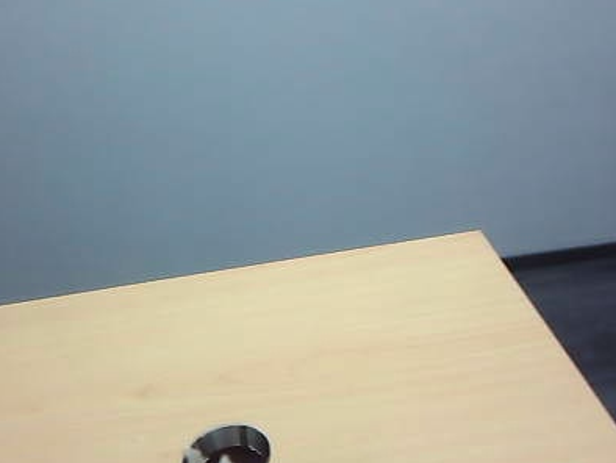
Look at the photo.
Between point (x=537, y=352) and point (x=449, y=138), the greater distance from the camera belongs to point (x=449, y=138).
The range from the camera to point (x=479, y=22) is 1.77 metres.
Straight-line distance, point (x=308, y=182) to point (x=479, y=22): 0.59 metres.
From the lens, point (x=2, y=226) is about 1.89 metres away.
